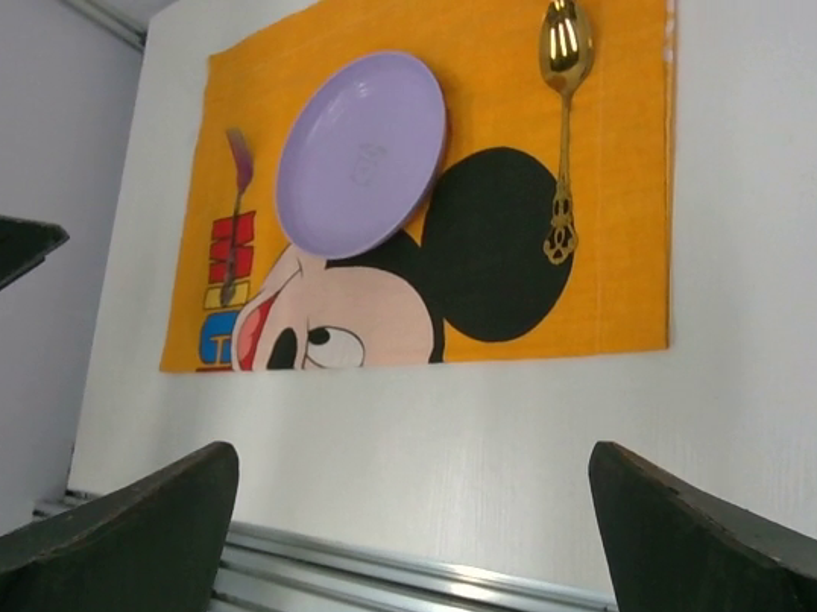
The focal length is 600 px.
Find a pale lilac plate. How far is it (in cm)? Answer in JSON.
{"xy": [363, 145], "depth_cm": 56.4}
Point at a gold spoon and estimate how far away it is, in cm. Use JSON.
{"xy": [567, 52], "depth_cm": 43.7}
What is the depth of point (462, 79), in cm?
51.4
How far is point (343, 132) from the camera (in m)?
0.582
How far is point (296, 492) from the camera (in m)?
0.541
